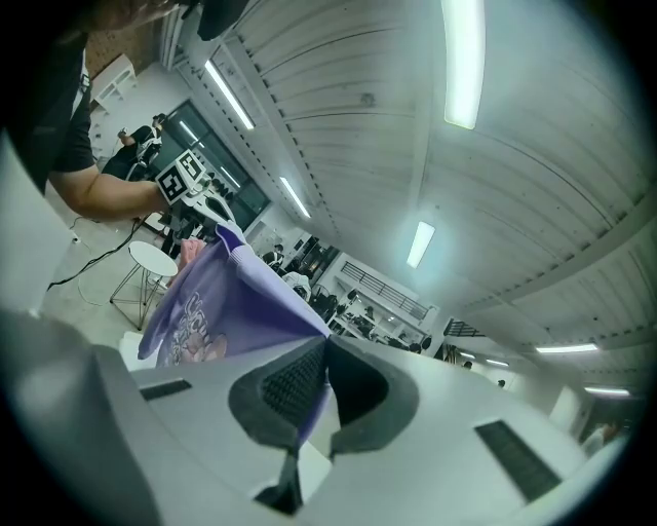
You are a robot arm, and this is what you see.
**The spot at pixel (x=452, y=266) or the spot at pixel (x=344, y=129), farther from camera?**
the spot at pixel (x=452, y=266)

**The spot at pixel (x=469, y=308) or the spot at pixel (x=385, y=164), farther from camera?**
the spot at pixel (x=469, y=308)

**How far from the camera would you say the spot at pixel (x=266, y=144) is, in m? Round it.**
around 2.5 meters

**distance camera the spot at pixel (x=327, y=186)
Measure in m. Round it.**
around 2.6 meters

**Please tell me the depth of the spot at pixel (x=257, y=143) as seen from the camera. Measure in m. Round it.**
around 2.6 meters

